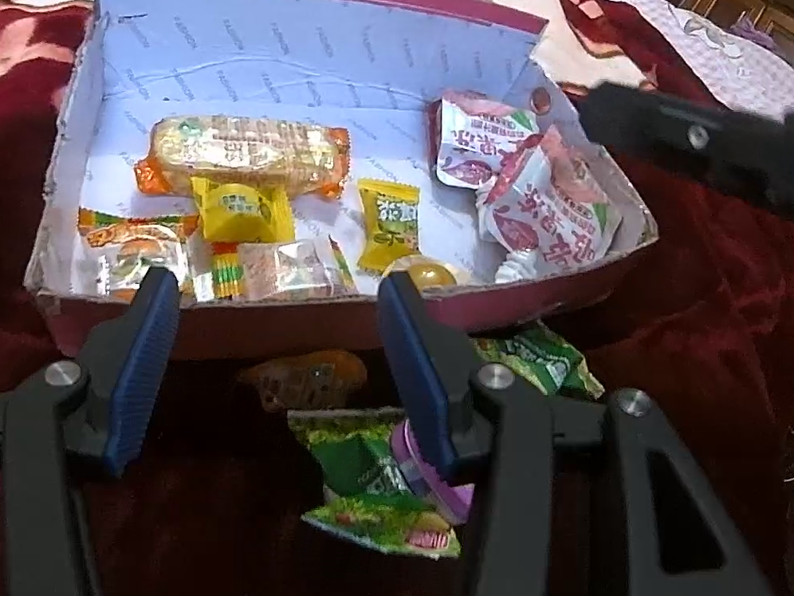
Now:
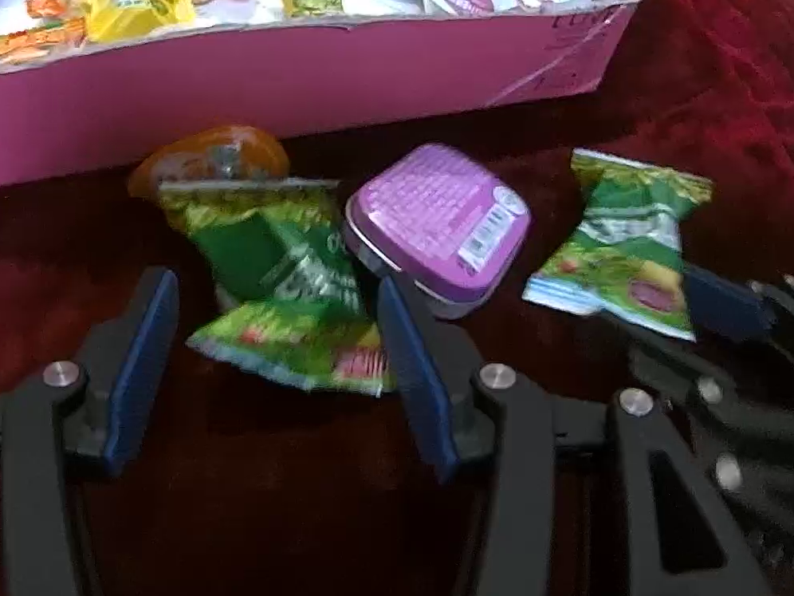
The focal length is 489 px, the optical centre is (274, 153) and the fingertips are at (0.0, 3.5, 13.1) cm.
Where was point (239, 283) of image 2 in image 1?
[341, 483]
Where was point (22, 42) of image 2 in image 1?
[141, 232]
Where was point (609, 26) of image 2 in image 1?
[626, 263]
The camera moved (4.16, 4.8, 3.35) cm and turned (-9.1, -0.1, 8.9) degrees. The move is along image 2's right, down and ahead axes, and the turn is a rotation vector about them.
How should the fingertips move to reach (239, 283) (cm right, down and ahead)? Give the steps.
Match in image 1: (341, 483)
Lens distortion: too large to triangulate
Estimated depth ≈ 11.4 cm
Right of the camera = (x - centre x) * depth / focal length = (239 - 274) * 11.4 / 489 = -0.8 cm
Down from the camera = (y - centre y) * depth / focal length = (283 - 153) * 11.4 / 489 = 3.0 cm
From the fingertips = (right, down, depth) - fingertips = (-0.8, 3.0, 11.4) - (0.0, 3.5, 13.1) = (-0.8, -0.5, -1.7) cm
Would the fingertips close on that exact spot? yes
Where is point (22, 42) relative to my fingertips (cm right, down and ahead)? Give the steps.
Match in image 1: (141, 232)
Lens distortion: too large to triangulate
Estimated depth ≈ 15.3 cm
Right of the camera ≈ -8.9 cm
Down from the camera ≈ -3.9 cm
From the fingertips = (right, down, depth) - fingertips = (-8.9, -3.9, 15.3) - (0.0, 3.5, 13.1) = (-8.9, -7.4, 2.2) cm
Would the fingertips close on that exact spot? no
